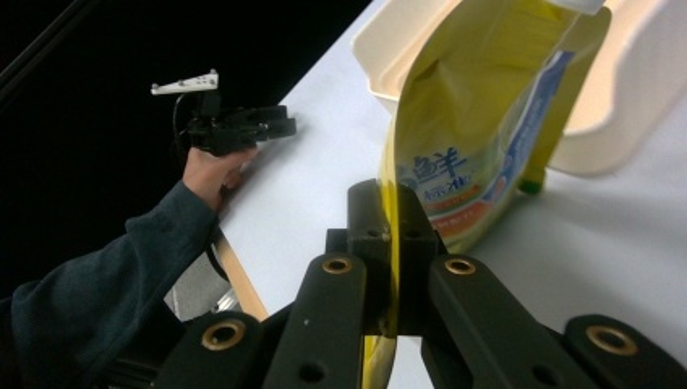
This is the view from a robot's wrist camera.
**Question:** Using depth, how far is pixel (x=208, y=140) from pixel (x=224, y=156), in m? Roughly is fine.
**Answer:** 0.03 metres

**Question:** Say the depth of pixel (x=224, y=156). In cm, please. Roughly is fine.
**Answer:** 46 centimetres

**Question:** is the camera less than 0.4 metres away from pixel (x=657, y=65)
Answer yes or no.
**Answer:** Yes

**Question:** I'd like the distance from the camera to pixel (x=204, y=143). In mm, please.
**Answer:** 446 millimetres

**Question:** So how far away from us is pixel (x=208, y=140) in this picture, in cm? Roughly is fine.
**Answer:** 44 centimetres

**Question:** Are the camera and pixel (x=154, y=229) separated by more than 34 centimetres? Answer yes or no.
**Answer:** Yes

